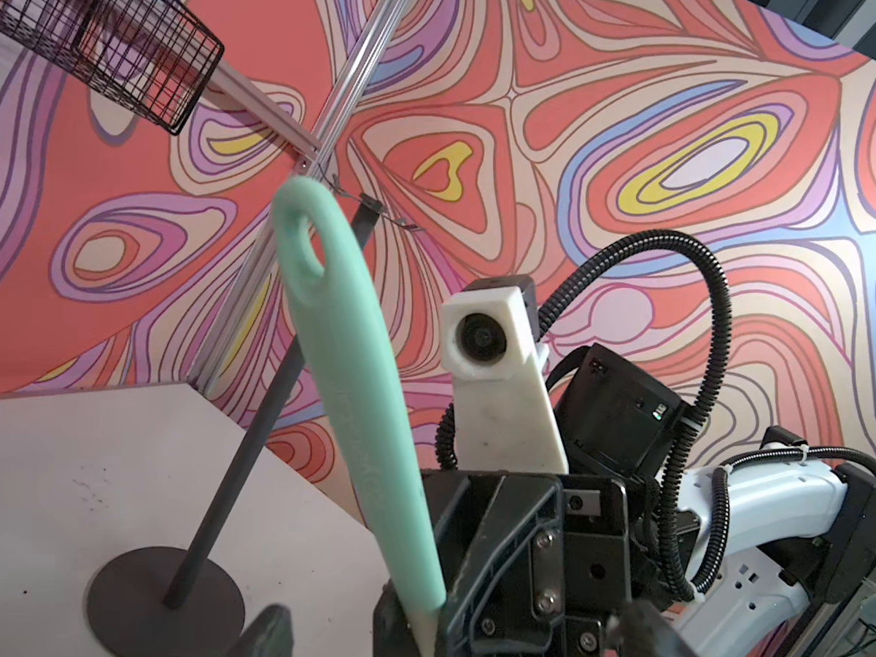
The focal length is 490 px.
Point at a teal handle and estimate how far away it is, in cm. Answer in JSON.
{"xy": [332, 300], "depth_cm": 9.8}
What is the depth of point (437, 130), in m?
0.834
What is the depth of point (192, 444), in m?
0.719
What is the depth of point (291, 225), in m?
0.098
